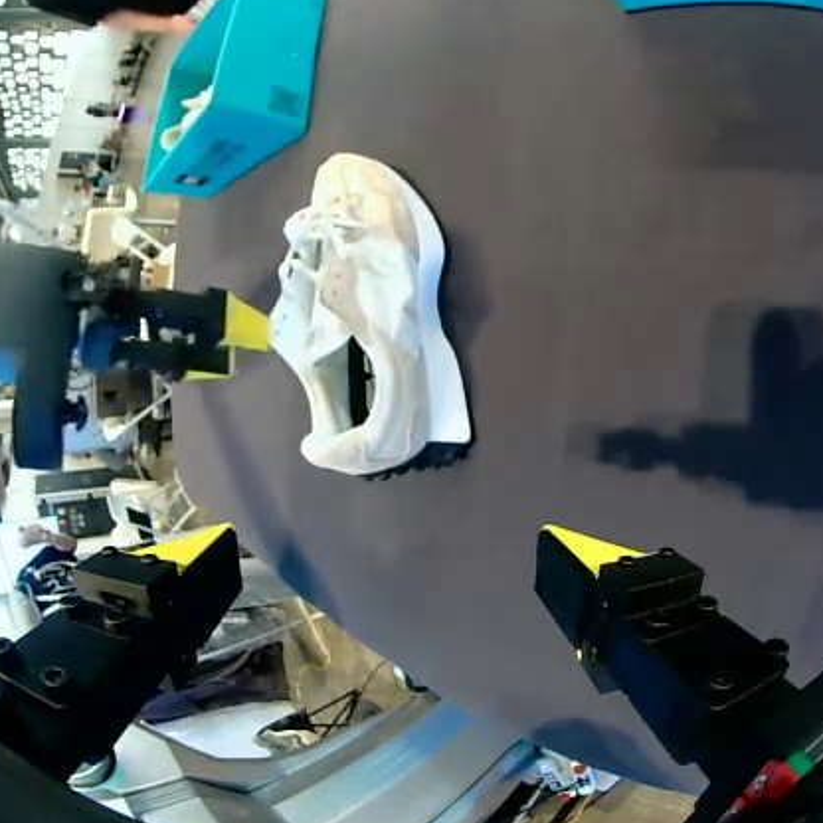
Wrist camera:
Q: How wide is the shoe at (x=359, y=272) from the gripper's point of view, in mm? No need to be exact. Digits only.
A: 128
